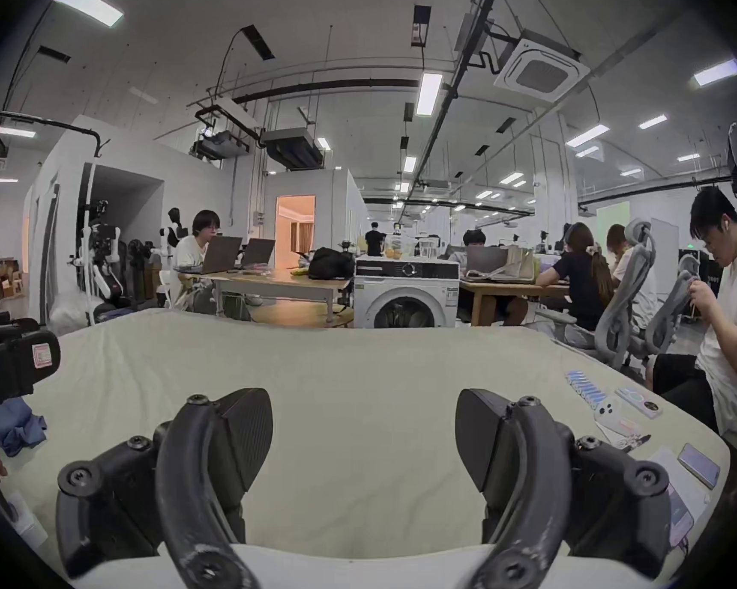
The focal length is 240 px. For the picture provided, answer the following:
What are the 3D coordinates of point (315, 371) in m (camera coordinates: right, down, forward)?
(-0.137, 0.201, 0.607)

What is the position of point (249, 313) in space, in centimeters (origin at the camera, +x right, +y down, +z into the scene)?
(-91.7, 15.4, 173.1)

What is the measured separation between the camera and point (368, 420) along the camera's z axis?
0.423 metres

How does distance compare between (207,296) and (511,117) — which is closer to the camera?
(207,296)

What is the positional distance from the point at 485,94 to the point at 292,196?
542.8cm

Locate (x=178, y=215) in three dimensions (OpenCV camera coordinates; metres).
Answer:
(-2.869, -1.157, 2.822)

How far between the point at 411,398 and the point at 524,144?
767.0 cm

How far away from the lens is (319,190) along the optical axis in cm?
574.9

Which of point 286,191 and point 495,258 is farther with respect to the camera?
point 286,191

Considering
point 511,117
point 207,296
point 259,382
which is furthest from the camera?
point 511,117

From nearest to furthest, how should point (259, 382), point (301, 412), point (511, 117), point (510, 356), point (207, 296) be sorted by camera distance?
point (301, 412) → point (259, 382) → point (510, 356) → point (207, 296) → point (511, 117)

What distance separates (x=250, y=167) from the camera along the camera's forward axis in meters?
5.093

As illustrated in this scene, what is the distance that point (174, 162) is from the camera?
345.8cm

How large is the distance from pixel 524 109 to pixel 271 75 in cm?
585.4

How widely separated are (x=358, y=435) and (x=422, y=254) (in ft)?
3.965

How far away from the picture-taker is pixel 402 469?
0.992 feet

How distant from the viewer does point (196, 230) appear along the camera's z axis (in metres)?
1.489

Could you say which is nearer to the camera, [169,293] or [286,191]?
[169,293]

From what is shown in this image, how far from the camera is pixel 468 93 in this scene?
398.5 cm

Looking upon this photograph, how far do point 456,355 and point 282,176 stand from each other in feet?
21.019

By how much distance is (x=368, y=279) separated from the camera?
1.307m

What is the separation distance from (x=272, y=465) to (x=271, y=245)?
1.575 m

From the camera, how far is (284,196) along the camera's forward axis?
18.699 ft
